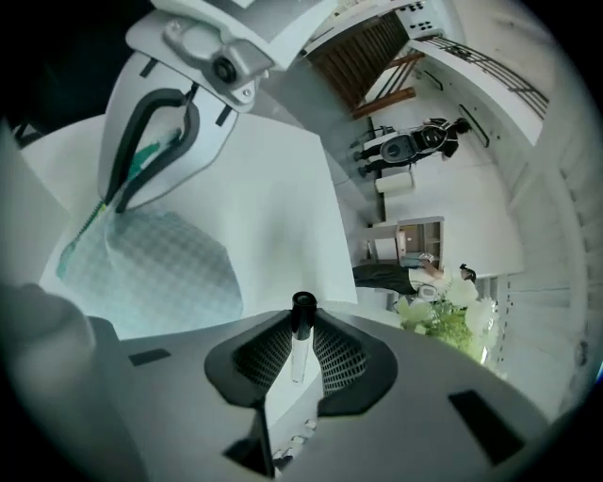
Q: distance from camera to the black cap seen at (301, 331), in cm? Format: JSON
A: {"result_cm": 10.2}
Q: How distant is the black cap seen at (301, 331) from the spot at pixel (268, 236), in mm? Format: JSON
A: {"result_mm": 163}
